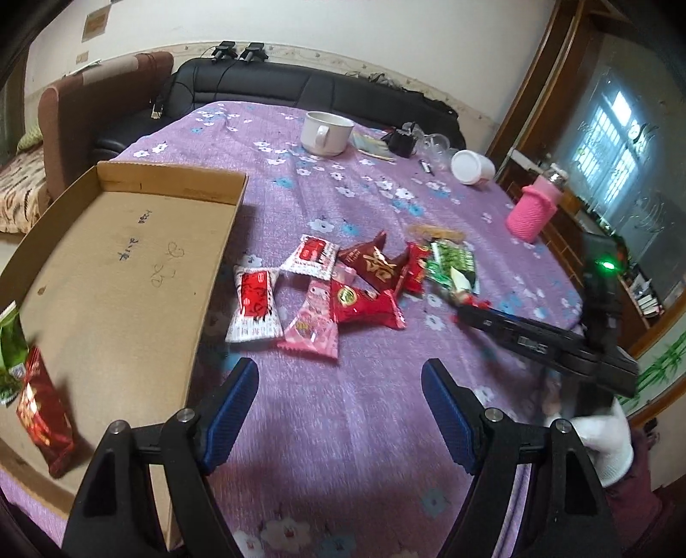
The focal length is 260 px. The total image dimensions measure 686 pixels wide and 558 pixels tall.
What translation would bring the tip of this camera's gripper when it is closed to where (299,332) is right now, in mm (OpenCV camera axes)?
(-27, -8, 38)

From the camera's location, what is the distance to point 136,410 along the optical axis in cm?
10.7

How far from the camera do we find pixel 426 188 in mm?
441

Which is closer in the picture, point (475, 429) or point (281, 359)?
point (475, 429)

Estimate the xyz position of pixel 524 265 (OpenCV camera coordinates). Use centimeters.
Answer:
(31.7, -4.5, 37.7)

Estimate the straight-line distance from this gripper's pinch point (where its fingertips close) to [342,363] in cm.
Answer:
5.0

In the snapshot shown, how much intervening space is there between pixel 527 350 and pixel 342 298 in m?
0.135

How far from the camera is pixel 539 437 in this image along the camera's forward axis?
0.058m

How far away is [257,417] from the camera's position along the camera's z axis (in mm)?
136

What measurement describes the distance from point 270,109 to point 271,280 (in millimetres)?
571

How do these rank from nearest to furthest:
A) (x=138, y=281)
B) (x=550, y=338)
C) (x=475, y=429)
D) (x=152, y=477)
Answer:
(x=475, y=429), (x=152, y=477), (x=550, y=338), (x=138, y=281)

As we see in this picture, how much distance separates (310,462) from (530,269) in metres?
0.452

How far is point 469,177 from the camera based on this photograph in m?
0.517

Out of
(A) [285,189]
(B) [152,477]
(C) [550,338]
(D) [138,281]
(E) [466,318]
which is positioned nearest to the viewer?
(B) [152,477]

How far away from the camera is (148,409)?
111 millimetres

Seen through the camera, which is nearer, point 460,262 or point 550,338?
point 550,338

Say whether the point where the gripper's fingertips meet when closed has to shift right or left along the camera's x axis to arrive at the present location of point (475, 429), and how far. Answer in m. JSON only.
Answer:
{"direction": "right", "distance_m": 0.042}

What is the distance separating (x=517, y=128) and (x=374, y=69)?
96.0 cm

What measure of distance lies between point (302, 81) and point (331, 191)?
1.255 meters

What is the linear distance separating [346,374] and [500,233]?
1.401 feet

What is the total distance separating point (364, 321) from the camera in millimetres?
207

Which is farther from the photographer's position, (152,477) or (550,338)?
(550,338)

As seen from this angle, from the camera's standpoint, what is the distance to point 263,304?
168 millimetres

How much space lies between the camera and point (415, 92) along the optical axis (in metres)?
1.244

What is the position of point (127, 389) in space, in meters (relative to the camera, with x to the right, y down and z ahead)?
(-0.127, 0.058, 0.111)

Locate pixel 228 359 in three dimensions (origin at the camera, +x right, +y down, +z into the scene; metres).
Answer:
(-0.071, 0.044, 0.154)

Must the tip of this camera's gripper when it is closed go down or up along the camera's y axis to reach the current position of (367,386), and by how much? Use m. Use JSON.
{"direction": "down", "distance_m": 0.030}
